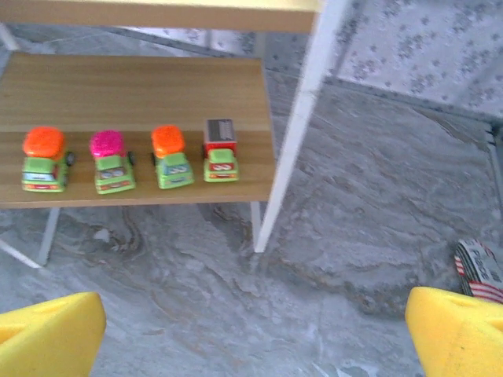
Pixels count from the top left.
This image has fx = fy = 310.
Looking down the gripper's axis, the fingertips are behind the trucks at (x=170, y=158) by 180 mm.
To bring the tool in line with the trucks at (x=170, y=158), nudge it left.
